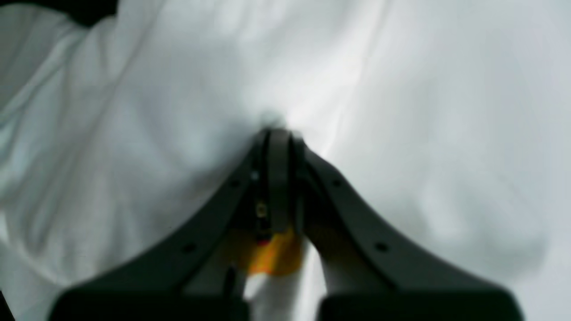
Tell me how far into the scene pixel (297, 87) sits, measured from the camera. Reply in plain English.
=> The camera is 0.144 metres from pixel (297, 87).
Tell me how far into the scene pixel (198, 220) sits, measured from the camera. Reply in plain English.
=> The camera is 0.068 metres from pixel (198, 220).
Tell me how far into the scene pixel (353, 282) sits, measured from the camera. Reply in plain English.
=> The camera is 0.064 metres from pixel (353, 282).
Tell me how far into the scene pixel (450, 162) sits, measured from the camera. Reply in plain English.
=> The camera is 0.127 metres from pixel (450, 162).
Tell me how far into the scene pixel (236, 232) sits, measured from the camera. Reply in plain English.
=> The camera is 0.075 metres from pixel (236, 232).
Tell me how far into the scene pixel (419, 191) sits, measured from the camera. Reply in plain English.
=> The camera is 0.127 metres from pixel (419, 191).
